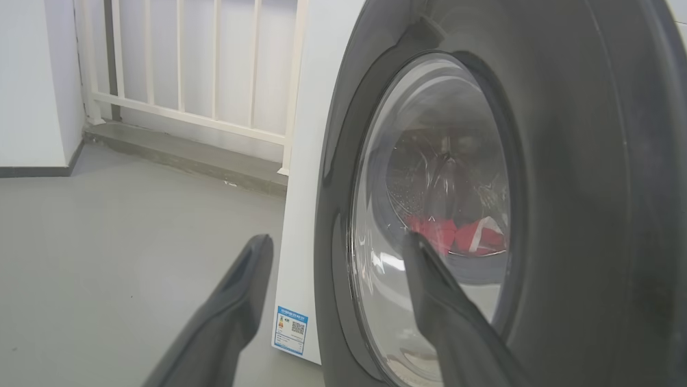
Query: Check if the blue sticker seen at 290,329 is closer to camera than point 51,103.
Result: Yes
Query: What's the distance to point 102,276 from the camera position? Measure in centimetres.
Result: 83.9
Query: What's the depth to point 196,185? Measure in centimetres.
Result: 137.6
Query: am i right that point 25,7 is further from camera than point 27,152
Result: No
Query: What is the direct line distance between point 51,237 and the blue sticker seen at 290,329? Measure in centimetres.
Result: 84.9
Query: Checking: how far is point 25,7 from point 102,276? Measure in centimetres.
Result: 102.6
